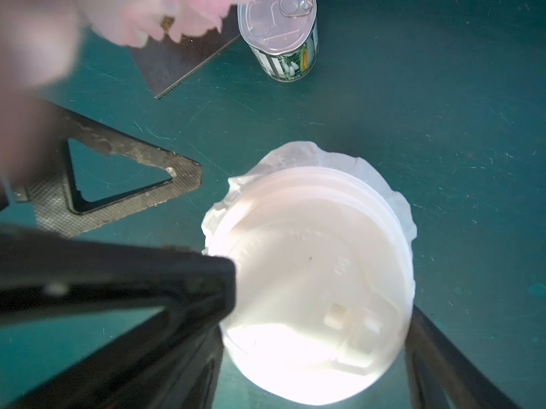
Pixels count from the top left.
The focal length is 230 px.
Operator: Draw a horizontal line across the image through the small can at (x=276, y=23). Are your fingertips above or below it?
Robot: The fingertips appear below the small can at (x=276, y=23) in the image.
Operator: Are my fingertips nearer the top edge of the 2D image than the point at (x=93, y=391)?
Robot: Yes.
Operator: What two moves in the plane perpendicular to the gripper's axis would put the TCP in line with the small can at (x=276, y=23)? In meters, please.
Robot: It's 0.031 m left and 0.128 m up.
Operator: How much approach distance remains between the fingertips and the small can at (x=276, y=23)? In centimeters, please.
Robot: About 20.2 cm, forward only.
